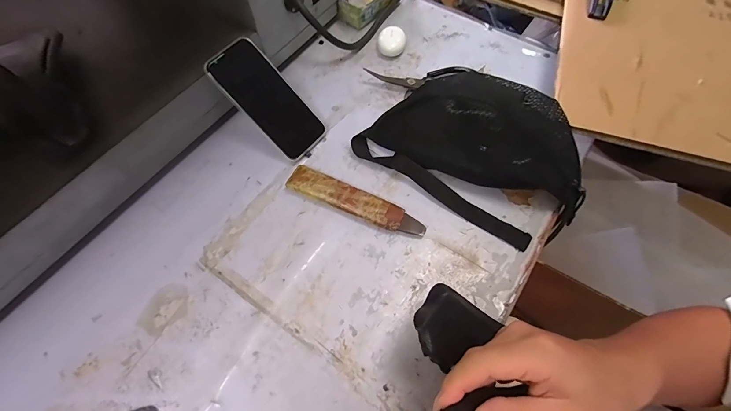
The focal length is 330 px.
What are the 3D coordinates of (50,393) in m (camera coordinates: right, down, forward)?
(-0.329, 0.197, 0.349)

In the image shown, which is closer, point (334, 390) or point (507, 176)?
point (334, 390)

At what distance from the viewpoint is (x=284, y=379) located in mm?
354

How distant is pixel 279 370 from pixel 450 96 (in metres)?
0.37

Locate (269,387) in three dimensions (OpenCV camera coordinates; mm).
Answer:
(-101, 192, 352)

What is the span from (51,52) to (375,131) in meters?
0.42

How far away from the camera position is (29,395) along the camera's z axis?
348mm

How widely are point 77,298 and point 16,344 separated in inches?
2.70

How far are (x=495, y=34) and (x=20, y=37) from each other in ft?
2.30

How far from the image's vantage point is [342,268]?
16.02 inches

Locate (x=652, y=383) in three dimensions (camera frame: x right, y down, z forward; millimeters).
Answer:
(219, 136, 255)

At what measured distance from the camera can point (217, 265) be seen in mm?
409

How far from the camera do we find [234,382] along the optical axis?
0.35 m

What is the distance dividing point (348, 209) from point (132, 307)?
275mm

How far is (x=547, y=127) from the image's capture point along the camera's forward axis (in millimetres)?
408

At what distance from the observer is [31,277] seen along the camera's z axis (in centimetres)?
36.6

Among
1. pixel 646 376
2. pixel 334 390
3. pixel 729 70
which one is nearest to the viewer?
pixel 646 376

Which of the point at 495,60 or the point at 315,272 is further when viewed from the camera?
the point at 495,60

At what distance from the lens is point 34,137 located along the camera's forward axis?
0.37 m

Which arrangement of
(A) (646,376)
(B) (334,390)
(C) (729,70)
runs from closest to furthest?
(A) (646,376) < (B) (334,390) < (C) (729,70)

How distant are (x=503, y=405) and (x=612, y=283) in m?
0.77

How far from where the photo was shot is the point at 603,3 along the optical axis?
511 millimetres

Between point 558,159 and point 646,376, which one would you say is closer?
point 646,376
